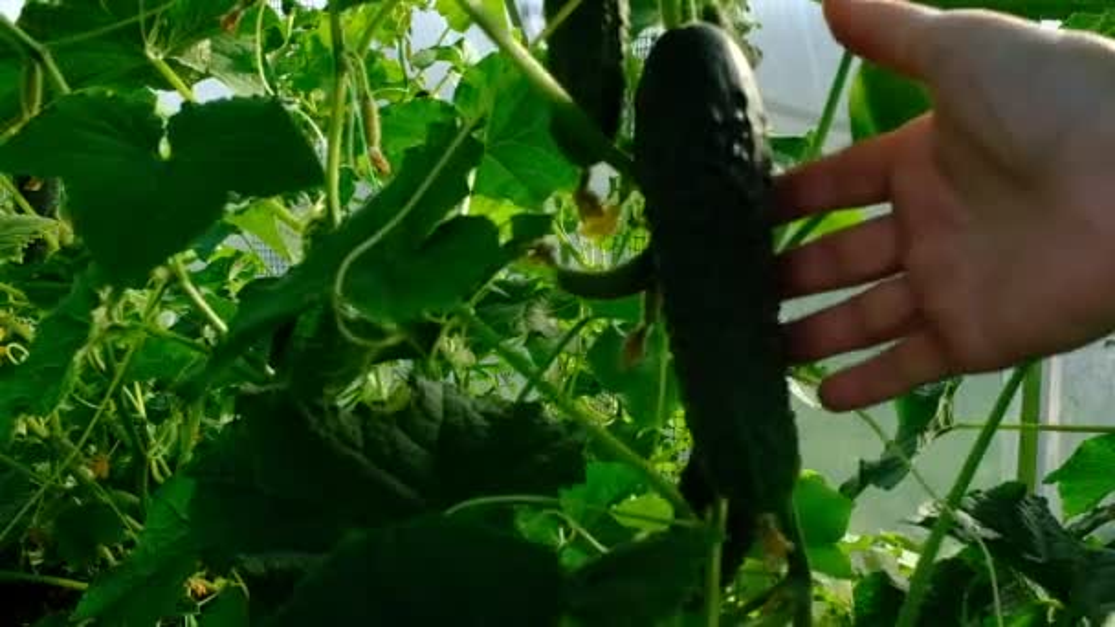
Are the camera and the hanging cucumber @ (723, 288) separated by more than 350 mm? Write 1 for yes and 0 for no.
1
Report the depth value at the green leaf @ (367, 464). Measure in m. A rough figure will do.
0.77
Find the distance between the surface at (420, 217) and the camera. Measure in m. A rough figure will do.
0.74
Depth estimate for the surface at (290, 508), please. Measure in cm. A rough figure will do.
78
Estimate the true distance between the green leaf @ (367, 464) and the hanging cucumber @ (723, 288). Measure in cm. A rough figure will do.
16
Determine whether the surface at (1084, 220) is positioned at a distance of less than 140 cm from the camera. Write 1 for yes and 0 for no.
1
